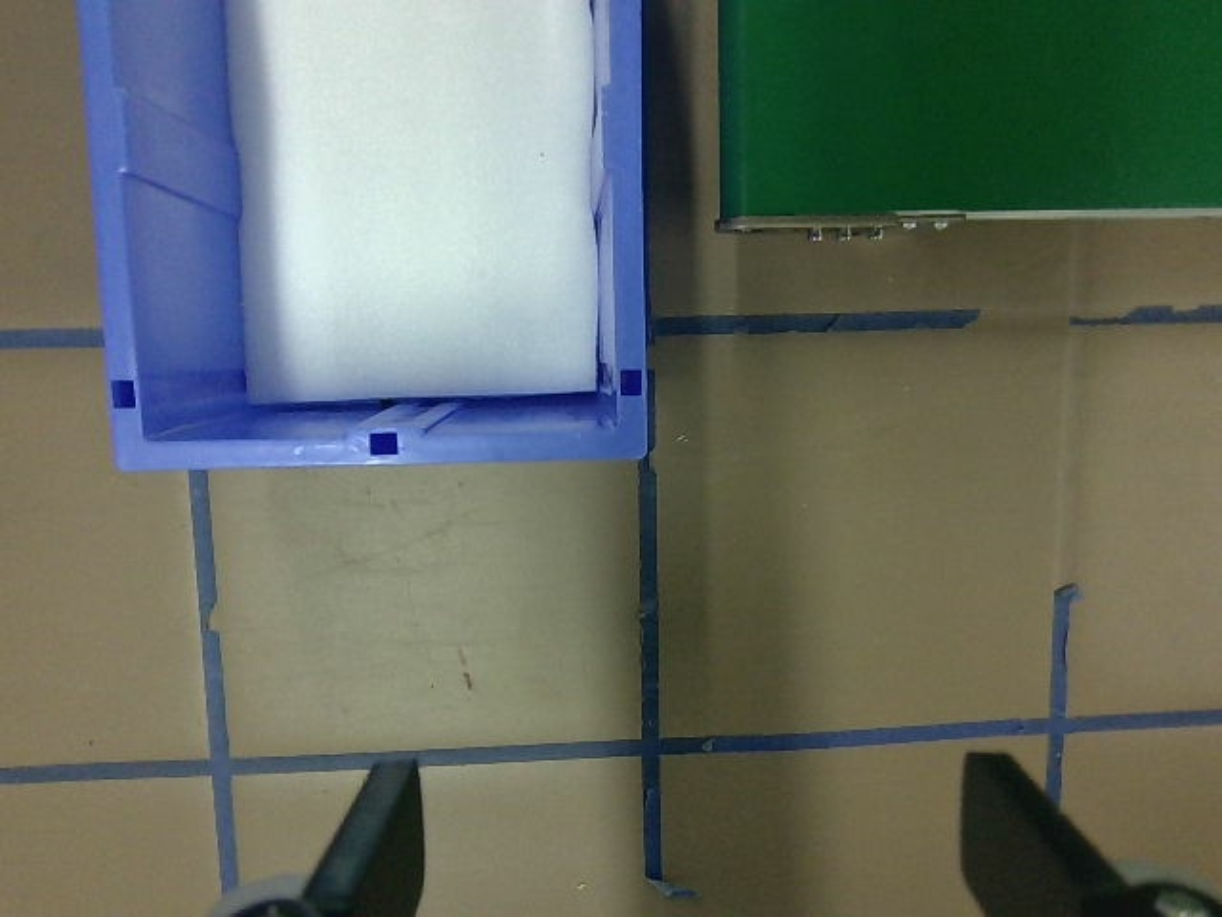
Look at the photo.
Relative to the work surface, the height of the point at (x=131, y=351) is 137 mm.
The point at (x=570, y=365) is 32 mm above the work surface.
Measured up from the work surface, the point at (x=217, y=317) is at 64 mm.
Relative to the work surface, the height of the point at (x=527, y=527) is 0 mm.
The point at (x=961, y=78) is 69 mm above the work surface.
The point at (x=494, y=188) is 31 mm above the work surface.
